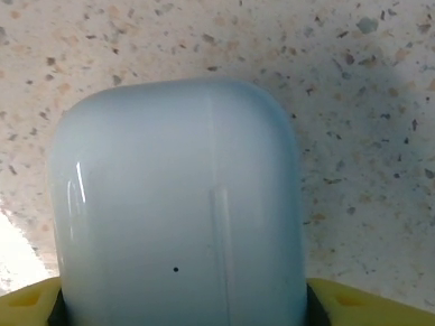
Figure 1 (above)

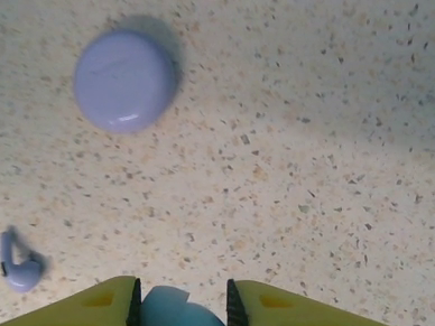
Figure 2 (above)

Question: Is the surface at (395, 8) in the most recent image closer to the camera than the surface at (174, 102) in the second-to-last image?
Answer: no

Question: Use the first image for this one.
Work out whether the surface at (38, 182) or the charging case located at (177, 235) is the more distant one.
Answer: the surface at (38, 182)

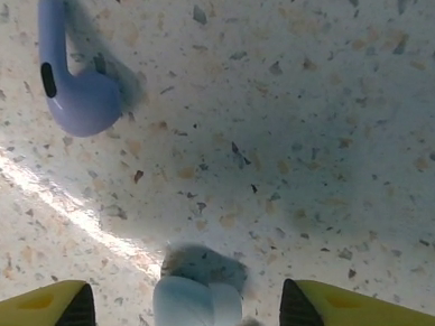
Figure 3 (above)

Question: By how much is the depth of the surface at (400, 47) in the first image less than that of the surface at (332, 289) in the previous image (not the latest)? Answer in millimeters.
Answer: 78 millimeters

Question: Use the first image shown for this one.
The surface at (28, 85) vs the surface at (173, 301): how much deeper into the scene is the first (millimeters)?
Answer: 50 millimeters

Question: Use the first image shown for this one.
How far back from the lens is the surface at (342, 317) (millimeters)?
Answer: 74 millimeters

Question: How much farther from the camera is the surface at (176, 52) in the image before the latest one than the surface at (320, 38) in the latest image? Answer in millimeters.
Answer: 113 millimeters

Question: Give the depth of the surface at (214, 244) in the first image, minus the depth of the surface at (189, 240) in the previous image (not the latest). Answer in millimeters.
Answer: -138 millimeters

